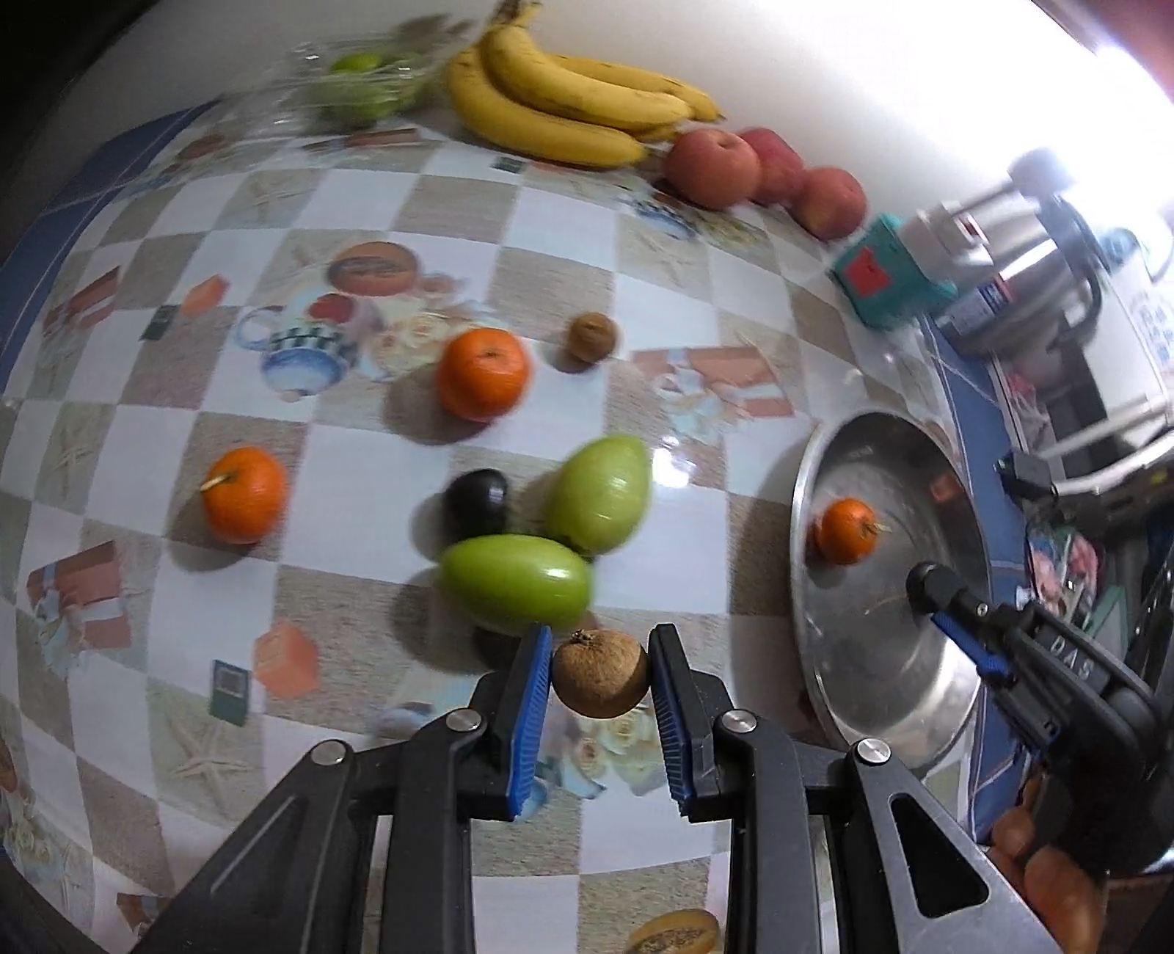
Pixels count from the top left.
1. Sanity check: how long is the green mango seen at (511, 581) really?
0.053 m
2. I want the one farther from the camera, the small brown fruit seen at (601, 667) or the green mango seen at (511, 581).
the green mango
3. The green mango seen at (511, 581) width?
0.035 m
